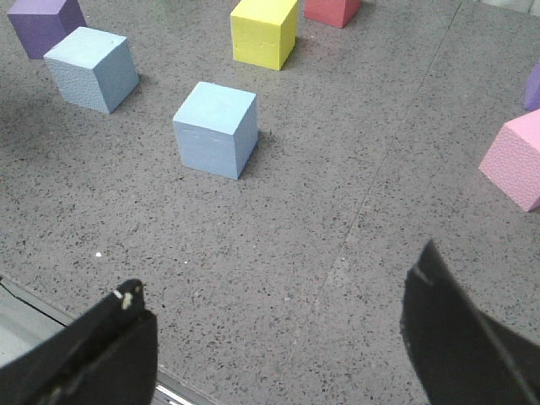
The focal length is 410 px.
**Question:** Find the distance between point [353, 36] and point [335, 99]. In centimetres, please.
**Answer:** Around 13.3 centimetres

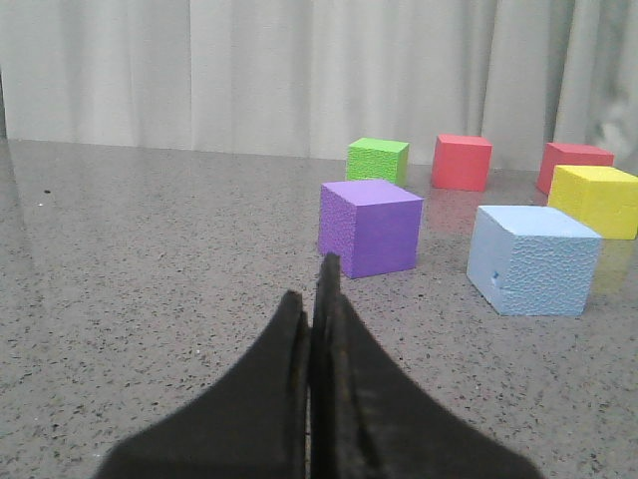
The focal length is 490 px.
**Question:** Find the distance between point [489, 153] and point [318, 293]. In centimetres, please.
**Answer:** Around 53.9 centimetres

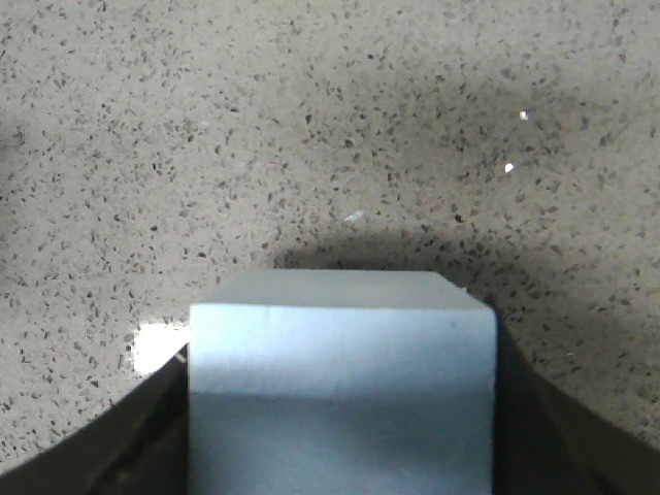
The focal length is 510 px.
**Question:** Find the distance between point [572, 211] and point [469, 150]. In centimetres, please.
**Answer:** Around 3.8 centimetres

